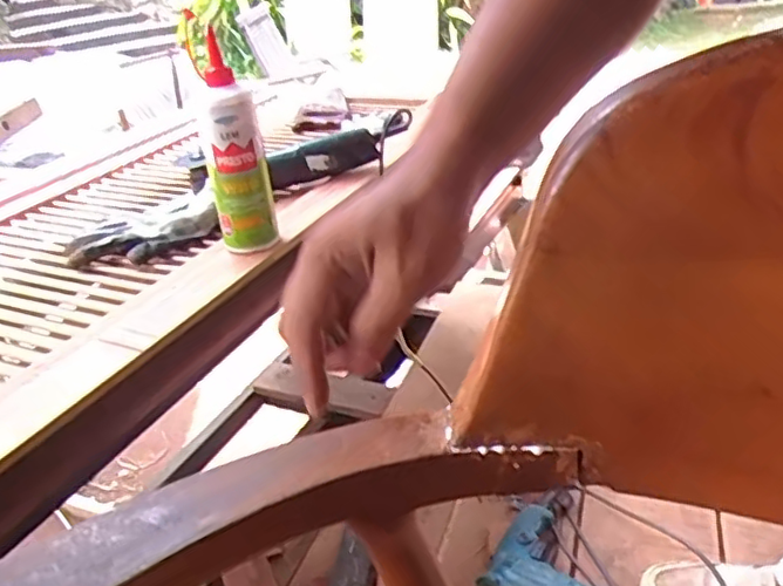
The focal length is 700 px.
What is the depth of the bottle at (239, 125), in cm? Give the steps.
Edge pixels: (208, 26), (255, 251)
Actual size ≈ 26.3 cm
Apparent size = √((255 - 208)² + (251 - 26)²) = 230 px
Depth = focal length × actual size / apparent size = 700 × 26.3 / 230 = 80.0 cm
